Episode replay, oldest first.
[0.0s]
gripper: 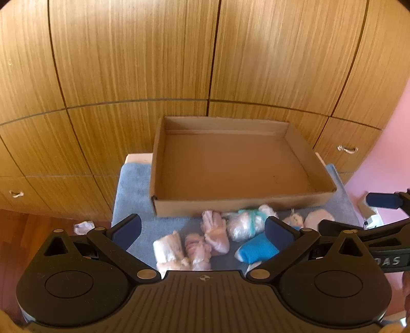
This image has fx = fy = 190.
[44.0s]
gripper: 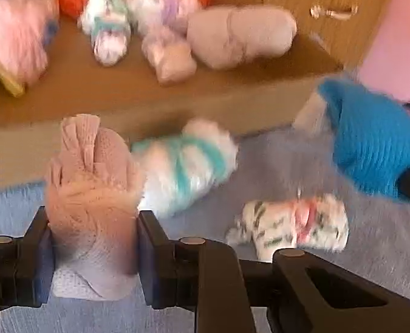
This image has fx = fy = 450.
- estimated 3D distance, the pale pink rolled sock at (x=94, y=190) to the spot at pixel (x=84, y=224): 0.011 meters.
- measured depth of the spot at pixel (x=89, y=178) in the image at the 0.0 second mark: 0.521 meters.
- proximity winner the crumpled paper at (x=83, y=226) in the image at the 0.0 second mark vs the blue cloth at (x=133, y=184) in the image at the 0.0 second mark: The blue cloth.
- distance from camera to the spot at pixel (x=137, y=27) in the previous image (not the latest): 0.234 meters.
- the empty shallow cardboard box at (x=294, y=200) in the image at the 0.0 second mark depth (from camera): 0.278 meters.
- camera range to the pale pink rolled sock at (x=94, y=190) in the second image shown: 0.132 meters.
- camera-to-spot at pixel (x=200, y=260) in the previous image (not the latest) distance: 0.219 meters.
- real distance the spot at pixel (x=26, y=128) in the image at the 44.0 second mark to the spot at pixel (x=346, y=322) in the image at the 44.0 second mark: 0.191 meters.
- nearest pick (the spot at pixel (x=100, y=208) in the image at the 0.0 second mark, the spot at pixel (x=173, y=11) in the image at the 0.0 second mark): The spot at pixel (x=173, y=11) in the image at the 0.0 second mark.
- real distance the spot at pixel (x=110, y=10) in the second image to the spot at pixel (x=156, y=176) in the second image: 0.204 meters.
